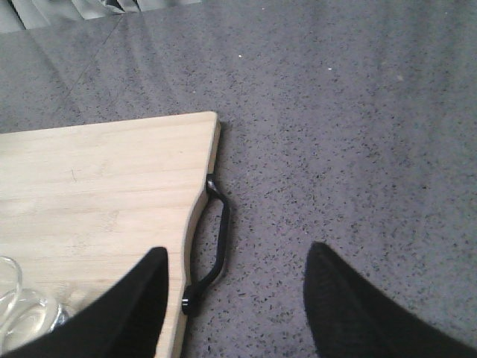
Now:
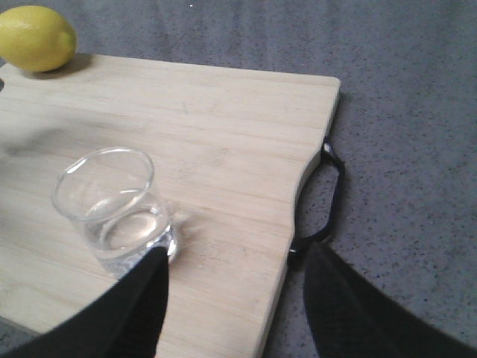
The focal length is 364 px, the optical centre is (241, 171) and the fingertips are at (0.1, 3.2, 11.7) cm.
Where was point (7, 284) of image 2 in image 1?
out of view
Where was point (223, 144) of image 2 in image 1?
[113, 206]
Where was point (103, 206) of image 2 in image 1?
out of view
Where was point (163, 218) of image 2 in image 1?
[50, 309]
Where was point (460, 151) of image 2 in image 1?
[324, 157]
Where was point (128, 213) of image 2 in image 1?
[17, 314]
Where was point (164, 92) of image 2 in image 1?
[52, 163]
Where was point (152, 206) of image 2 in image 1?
[41, 299]
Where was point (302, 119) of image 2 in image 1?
[185, 162]
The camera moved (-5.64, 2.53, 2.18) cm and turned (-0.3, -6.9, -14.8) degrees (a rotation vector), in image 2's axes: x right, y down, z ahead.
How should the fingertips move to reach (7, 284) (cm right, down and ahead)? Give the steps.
Same point in image 1: out of view, so can't triangulate
Depth ≈ 21.4 cm
Right of the camera ≈ -13.6 cm
Down from the camera ≈ 6.6 cm
Offset = (right, down, depth) − fingertips = (-13.6, 6.6, 21.4) − (0.1, 3.2, 11.7) = (-13.7, 3.4, 9.7) cm
Would closing now pinch that exact spot? no
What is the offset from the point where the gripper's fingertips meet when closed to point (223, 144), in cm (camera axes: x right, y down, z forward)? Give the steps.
Same point in image 1: (113, 206)
Lens distortion: small
Without the rotation = (113, 206) rotated by (0.3, 6.9, 14.8) degrees = (156, 176)
Shift in x = 156 − 223 = -67 px
Pixels from centre = 156 − 241 = -85 px
Depth = (focal length × move right − pixels from centre × move ahead) / shift = (364 × (-5.64) − (-85) × 2.18) / (-67) = (-2052.96 − (-185.3)) / (-67) = -1867.66 / (-67) = 27.9 cm
Right of the camera = (x − centre x) × depth / focal length = (223 − 241) × 27.9 / 364 = -1.4 cm
Down from the camera = (y − centre y) × depth / focal length = (144 − 171) × 27.9 / 364 = -2.1 cm
Offset = (right, down, depth) − fingertips = (-1.4, -2.1, 27.9) − (0.1, 3.2, 11.7) = (-1.5, -5.3, 16.2) cm
Would closing now pinch that exact spot? no
